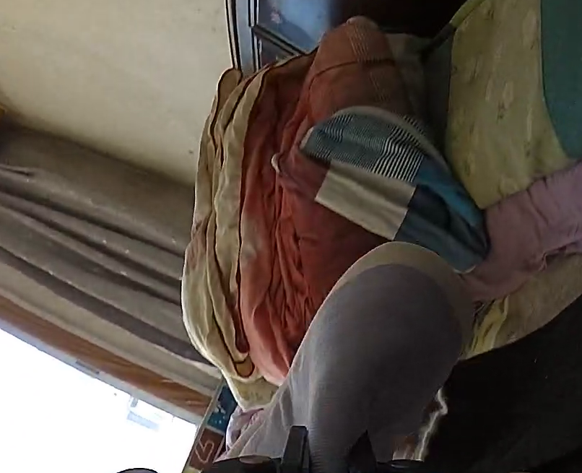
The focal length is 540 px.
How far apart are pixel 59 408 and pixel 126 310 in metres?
0.548

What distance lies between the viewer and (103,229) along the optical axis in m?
2.088

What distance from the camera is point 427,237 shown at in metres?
0.533

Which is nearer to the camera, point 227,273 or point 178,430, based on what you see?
point 227,273

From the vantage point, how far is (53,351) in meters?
2.047

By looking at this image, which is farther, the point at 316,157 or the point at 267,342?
the point at 267,342

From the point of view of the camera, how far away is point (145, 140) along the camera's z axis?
1.937m

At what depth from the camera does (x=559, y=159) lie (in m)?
0.321

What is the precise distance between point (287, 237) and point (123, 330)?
4.862 feet

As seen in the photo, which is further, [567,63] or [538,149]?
[538,149]

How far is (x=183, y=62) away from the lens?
135.7 centimetres

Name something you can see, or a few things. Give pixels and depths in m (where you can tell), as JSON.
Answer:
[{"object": "black cloth", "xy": [571, 358], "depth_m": 0.249}, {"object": "curtained window", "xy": [31, 416]}, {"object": "patchwork pillow", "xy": [571, 62], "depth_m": 0.271}]

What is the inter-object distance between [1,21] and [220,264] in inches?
50.03

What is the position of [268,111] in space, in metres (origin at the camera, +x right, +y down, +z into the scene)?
(-0.034, -0.182, 0.771)

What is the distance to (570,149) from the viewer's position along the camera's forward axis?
30.1 centimetres

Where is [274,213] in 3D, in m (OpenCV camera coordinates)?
(-0.022, -0.030, 0.704)

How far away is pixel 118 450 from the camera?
1983mm

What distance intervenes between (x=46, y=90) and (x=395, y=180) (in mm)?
1708
